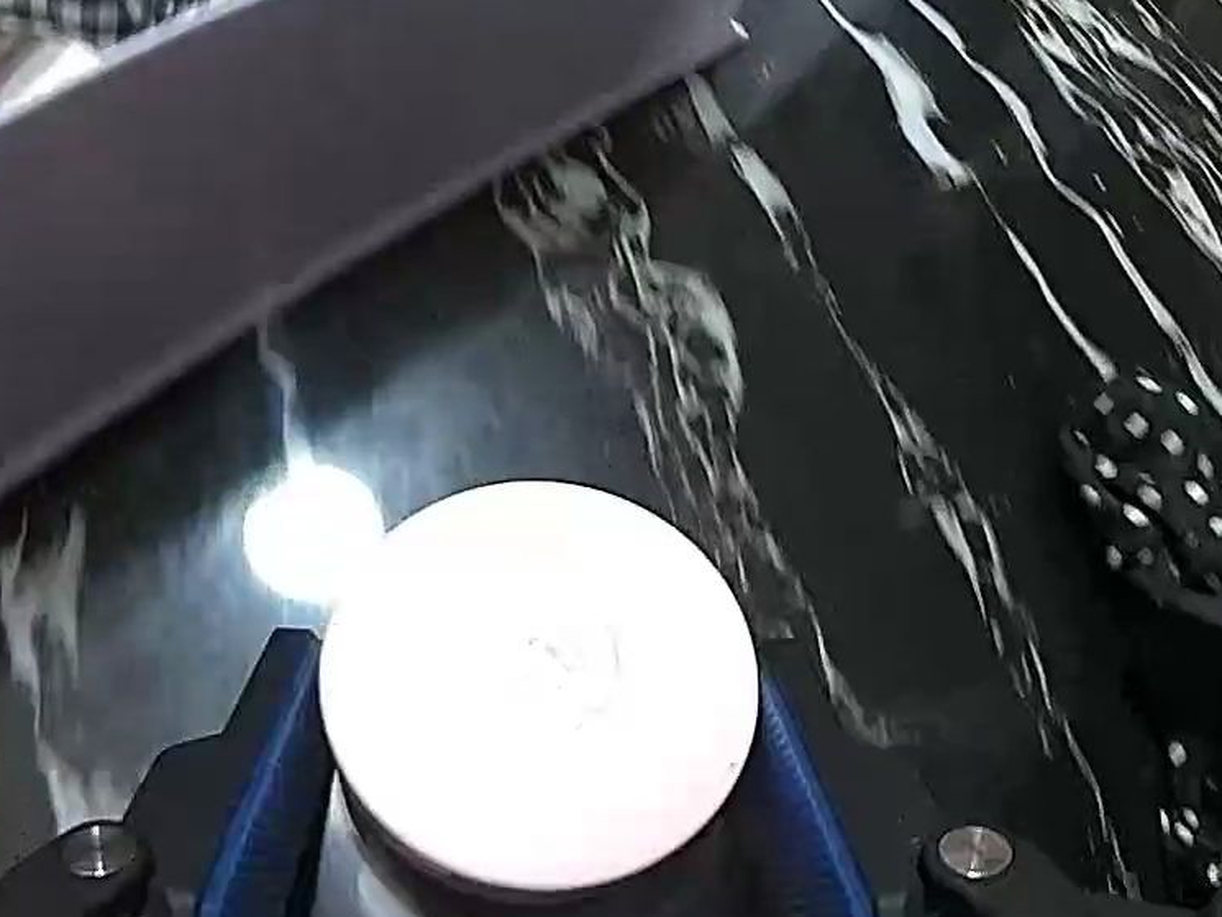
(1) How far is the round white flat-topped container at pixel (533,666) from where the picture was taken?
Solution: About 4 in.
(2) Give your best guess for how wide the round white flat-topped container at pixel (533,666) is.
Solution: About 2 in.
